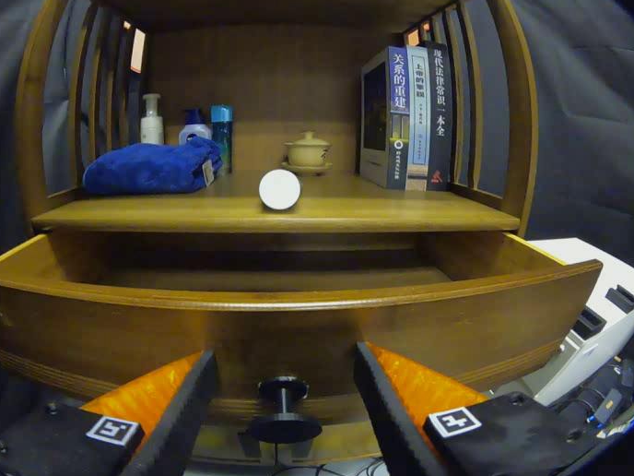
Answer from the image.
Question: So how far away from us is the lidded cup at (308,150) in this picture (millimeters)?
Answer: 515mm

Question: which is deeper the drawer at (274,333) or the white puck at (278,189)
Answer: The white puck

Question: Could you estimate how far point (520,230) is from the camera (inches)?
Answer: 11.8in

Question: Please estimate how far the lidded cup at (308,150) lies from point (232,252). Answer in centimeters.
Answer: 24.2cm

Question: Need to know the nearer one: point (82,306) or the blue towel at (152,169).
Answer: Point (82,306)

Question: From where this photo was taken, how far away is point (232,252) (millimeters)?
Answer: 476mm

